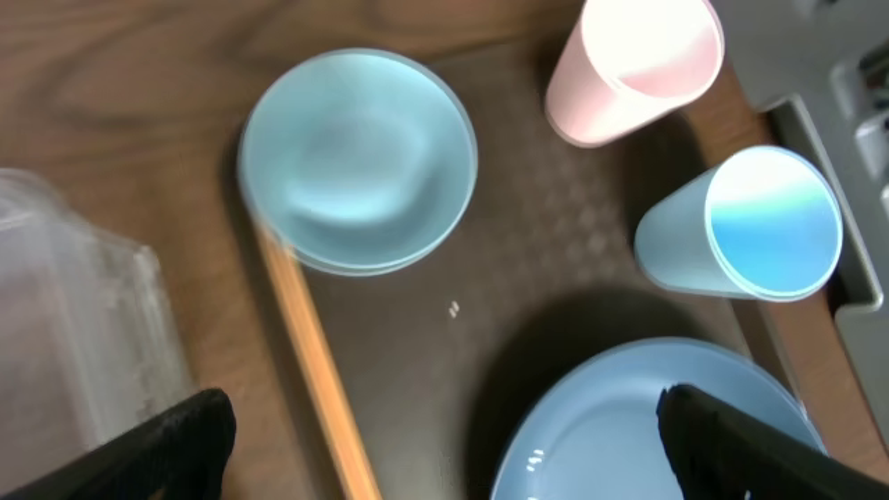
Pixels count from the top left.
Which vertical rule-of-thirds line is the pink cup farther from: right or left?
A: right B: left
B

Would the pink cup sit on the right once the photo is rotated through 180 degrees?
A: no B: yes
A

